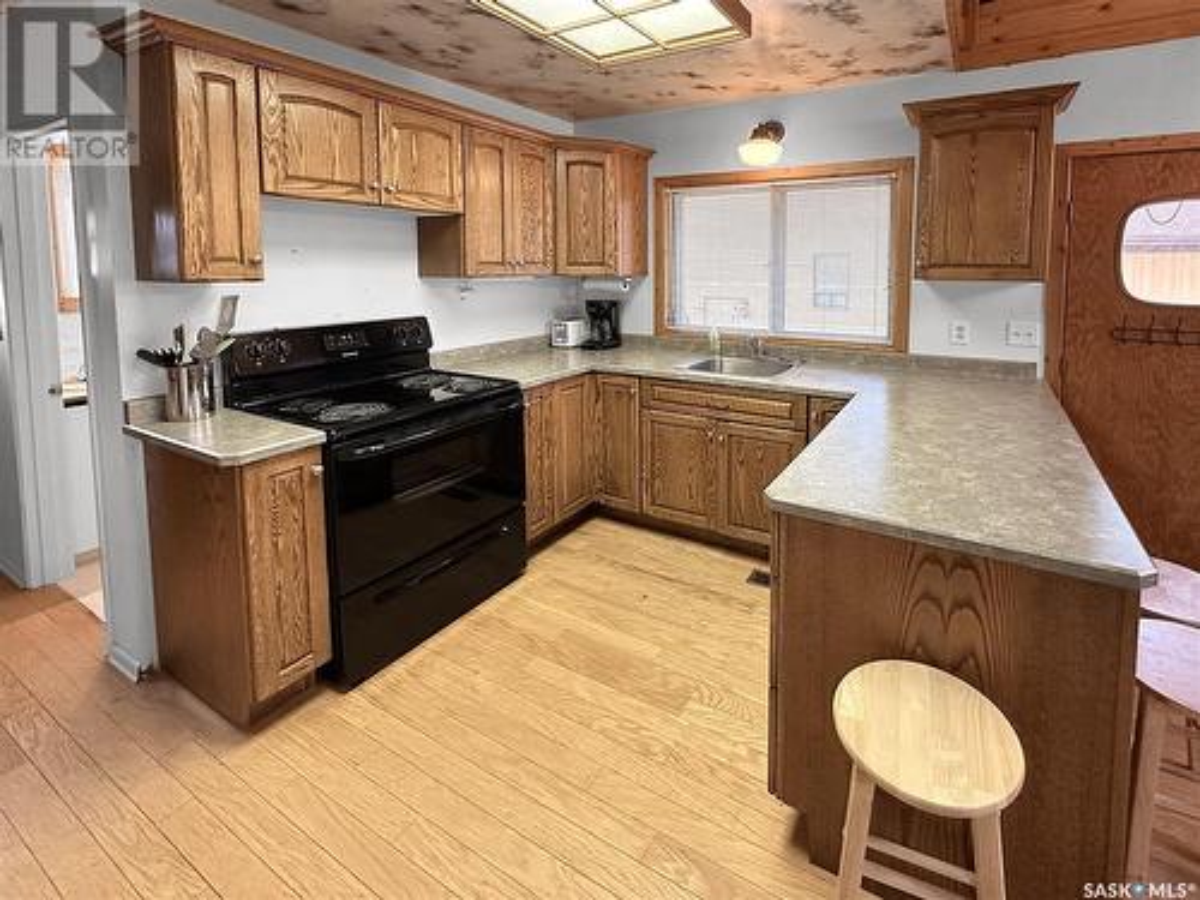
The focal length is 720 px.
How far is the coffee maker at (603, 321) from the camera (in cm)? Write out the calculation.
Opposite edges: (603, 298), (603, 349)
True span ~ 31.7 cm
Span in the image = 349 - 298 = 51 px
Depth = focal length * true span / span in the image = 720 * 31.7 / 51 = 447.5 cm
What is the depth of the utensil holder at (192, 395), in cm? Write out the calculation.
Opposite edges: (188, 361), (188, 422)
True span ~ 20.2 cm
Span in the image = 422 - 361 = 61 px
Depth = focal length * true span / span in the image = 720 * 20.2 / 61 = 238.4 cm
